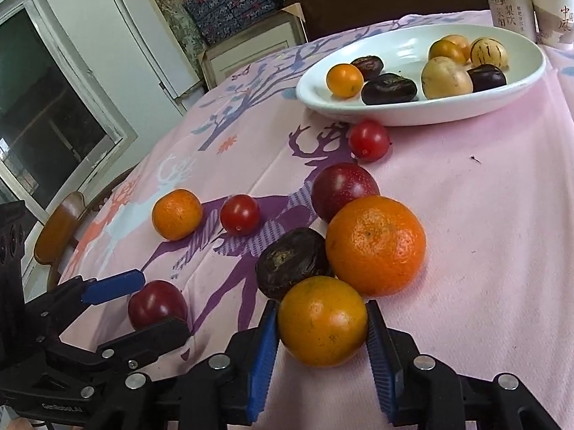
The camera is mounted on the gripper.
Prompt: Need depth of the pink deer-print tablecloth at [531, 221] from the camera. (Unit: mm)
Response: Looks like 122 mm.

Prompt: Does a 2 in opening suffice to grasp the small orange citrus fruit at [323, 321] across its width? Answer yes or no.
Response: yes

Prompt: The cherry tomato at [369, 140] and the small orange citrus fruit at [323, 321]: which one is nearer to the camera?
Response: The small orange citrus fruit is in front.

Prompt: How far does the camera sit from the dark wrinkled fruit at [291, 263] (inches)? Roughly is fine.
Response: I'd estimate 6 in.

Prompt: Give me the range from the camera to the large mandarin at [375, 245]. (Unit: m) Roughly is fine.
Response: About 0.11 m from the camera.

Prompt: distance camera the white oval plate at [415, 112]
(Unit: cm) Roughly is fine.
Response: Approximately 17 cm.

